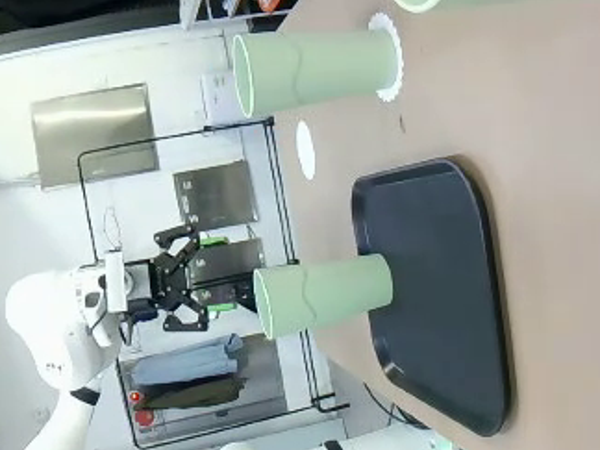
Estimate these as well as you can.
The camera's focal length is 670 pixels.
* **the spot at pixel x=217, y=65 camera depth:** 4.52 meters
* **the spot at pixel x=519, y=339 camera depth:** 0.54 meters
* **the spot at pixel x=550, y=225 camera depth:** 0.47 meters
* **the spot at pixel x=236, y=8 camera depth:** 3.58 meters
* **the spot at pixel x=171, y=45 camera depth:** 4.47 meters
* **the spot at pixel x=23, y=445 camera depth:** 4.16 meters
